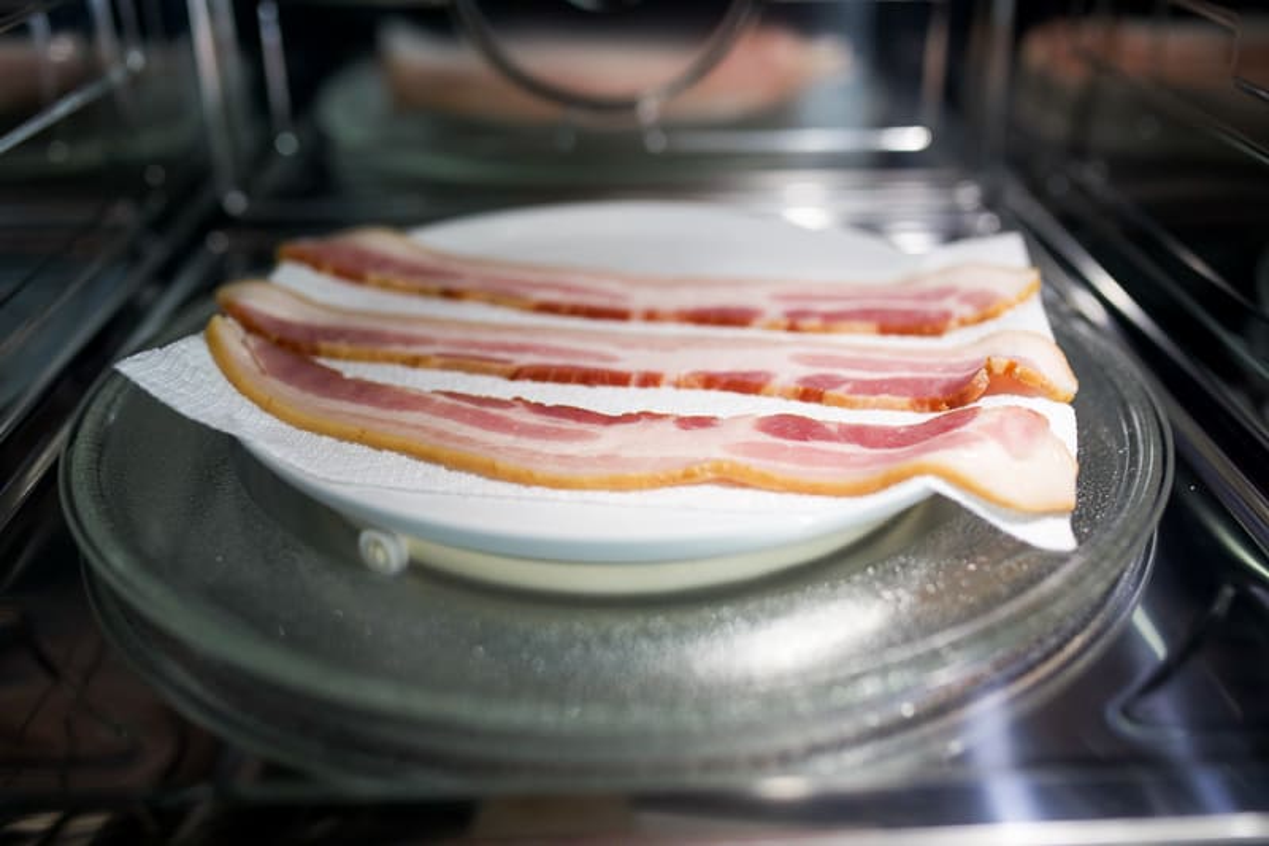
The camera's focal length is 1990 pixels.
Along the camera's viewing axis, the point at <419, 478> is 50.7 centimeters out.
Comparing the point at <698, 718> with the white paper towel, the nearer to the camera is the point at <698, 718>.
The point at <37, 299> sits 62.4 centimeters from the camera.
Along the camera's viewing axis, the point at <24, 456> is 56.4 centimeters out.
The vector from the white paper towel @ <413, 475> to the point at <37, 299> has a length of 18.2 centimeters.
